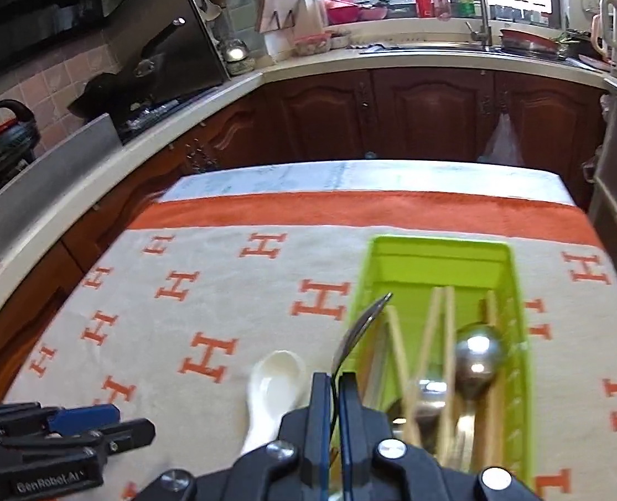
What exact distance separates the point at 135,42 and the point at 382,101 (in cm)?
88.9

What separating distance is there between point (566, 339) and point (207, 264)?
37.3 centimetres

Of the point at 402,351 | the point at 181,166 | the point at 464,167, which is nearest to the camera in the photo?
the point at 402,351

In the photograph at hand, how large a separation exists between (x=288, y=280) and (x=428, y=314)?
138mm

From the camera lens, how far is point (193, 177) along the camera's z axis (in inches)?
25.05

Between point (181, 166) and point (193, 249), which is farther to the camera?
point (181, 166)

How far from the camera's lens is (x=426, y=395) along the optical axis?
0.184 m

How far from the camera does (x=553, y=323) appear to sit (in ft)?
0.723

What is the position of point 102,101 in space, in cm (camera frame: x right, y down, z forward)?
(-55.2, -41.6, 72.2)

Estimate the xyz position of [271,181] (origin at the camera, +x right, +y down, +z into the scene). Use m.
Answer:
(-0.059, -0.110, 0.524)

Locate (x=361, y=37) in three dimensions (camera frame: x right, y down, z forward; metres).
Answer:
(0.211, -0.950, 1.272)

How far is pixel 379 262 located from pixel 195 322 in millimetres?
183

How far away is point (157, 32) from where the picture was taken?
886mm

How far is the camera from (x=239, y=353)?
272mm

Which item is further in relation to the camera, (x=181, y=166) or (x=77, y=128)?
(x=77, y=128)

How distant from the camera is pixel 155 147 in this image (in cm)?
64.5

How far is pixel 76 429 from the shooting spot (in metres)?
0.171

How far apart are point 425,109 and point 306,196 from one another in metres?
0.687

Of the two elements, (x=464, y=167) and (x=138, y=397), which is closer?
(x=138, y=397)

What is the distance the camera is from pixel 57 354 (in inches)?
12.74

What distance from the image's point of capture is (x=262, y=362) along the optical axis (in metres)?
0.247

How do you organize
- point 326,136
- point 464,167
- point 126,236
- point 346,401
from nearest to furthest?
point 346,401 < point 464,167 < point 126,236 < point 326,136

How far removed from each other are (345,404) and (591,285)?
29.0cm
